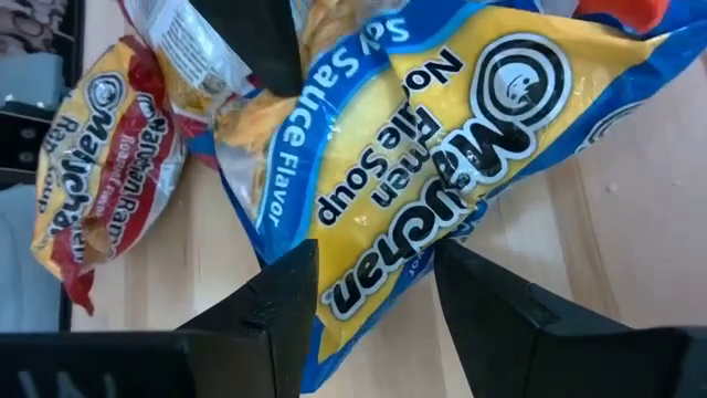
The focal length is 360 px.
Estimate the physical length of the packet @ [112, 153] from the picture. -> 0.099 m
